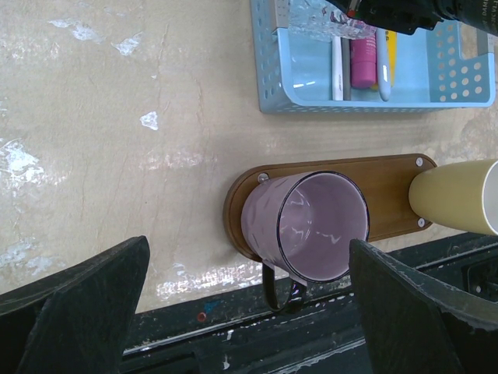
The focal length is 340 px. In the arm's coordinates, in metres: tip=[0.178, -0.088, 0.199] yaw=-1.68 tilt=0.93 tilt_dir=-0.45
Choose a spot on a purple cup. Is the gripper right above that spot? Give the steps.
Purple cup: at (304, 212)
Spot straight below the gripper: (172, 215)
Gap right in the image ≈ 0.125 m
Gap up in the image ≈ 0.003 m
Image right, in the arm's axes = (cos(yaw), sin(yaw)) = (cos(-1.68), sin(-1.68)) = (-0.109, -0.994)
Image up, in the arm's axes = (-sin(yaw), cos(yaw)) = (0.994, -0.109)
Move = gap right × image right + gap up × image up = 0.125 × (-0.109, -0.994) + 0.003 × (0.994, -0.109) = (-0.011, -0.125) m
New position = tip + move = (0.178, -0.088) + (-0.011, -0.125) = (0.167, -0.213) m
Length of the move = √((-0.011)² + (-0.125)²) = 0.125 m
Lined up (within 0.02 m)? 0.125 ≥ 0.02, so no
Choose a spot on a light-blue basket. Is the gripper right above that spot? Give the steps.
Light-blue basket: at (442, 81)
Spot straight below the gripper: (172, 215)
Gap right in the image ≈ 0.352 m
Gap up in the image ≈ 0.175 m
Image right, in the arm's axes = (cos(yaw), sin(yaw)) = (cos(-1.68), sin(-1.68)) = (-0.109, -0.994)
Image up, in the arm's axes = (-sin(yaw), cos(yaw)) = (0.994, -0.109)
Move = gap right × image right + gap up × image up = 0.352 × (-0.109, -0.994) + 0.175 × (0.994, -0.109) = (0.136, -0.369) m
New position = tip + move = (0.178, -0.088) + (0.136, -0.369) = (0.314, -0.457) m
Length of the move = √(0.136² + (-0.369)²) = 0.393 m
Lined up (within 0.02 m)? 0.393 ≥ 0.02, so no
